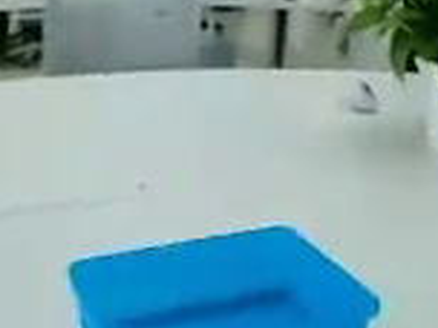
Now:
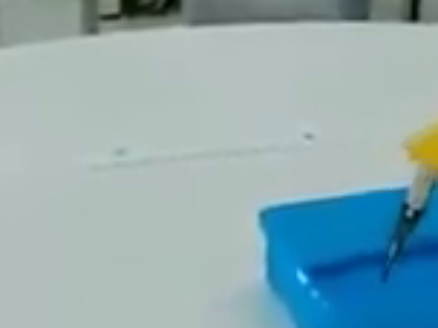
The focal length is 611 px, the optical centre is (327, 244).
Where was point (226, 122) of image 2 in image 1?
[63, 175]
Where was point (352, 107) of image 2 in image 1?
[192, 157]
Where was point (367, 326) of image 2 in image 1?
out of view
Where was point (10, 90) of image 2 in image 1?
out of view
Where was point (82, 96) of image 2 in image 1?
out of view
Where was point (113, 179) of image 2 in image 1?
out of view
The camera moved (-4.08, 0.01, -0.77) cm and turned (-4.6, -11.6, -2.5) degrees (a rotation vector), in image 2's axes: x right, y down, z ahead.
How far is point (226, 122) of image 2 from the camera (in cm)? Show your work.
Match in image 1: (63, 175)
Lens distortion: too large to triangulate
Depth ≈ 66.6 cm
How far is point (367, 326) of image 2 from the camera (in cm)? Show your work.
Match in image 1: out of view, so can't triangulate
Depth ≈ 33.6 cm
